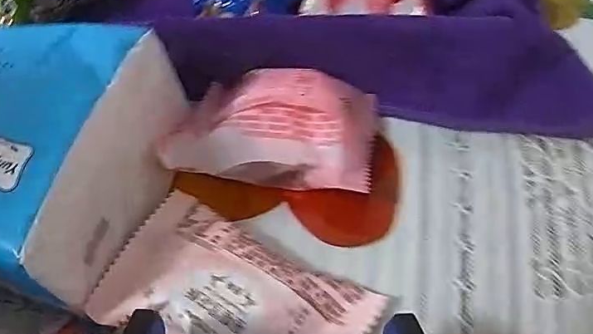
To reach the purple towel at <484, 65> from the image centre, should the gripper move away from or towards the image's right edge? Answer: Towards
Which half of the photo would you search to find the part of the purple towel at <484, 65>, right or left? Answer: Right
